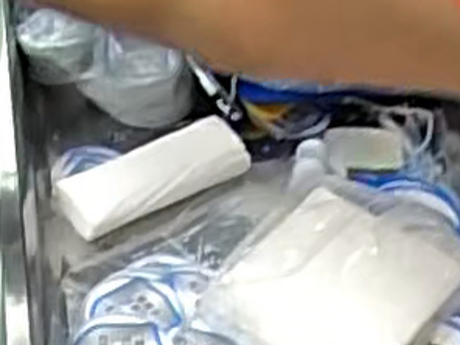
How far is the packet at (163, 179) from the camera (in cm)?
53.4
